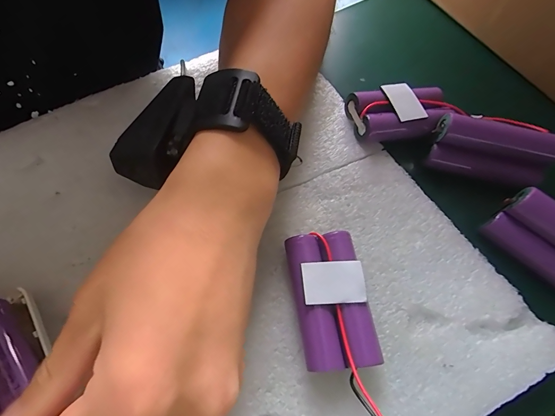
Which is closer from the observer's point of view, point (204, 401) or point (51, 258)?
point (204, 401)

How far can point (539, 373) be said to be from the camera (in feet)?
0.52

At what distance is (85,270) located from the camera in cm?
16.8

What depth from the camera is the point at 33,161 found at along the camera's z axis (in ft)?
0.62

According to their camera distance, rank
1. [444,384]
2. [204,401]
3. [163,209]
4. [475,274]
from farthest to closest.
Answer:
[475,274] > [444,384] > [163,209] > [204,401]

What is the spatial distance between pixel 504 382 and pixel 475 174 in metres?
0.12

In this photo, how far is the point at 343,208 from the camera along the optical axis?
0.639 feet

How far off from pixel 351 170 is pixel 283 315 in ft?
0.33

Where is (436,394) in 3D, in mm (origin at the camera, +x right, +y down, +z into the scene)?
(74, 88, 157)

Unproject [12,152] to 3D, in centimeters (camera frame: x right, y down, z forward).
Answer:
(-17.8, -3.7, 18.9)

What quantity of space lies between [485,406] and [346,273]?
0.08 meters

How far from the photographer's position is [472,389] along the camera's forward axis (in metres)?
0.16

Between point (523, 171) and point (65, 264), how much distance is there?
0.28 metres

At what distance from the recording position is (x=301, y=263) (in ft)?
0.53

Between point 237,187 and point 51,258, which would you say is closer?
point 237,187

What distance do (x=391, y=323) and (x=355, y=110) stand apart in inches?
5.17

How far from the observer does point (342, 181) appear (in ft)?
0.66

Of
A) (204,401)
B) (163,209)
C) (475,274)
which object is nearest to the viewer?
(204,401)

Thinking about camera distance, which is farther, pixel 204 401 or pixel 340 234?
pixel 340 234

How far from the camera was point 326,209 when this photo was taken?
0.19 meters

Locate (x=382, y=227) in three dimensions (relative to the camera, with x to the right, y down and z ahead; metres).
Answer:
(0.060, 0.012, 0.192)

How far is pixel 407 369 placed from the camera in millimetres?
162

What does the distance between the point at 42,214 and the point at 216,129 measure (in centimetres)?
13.1
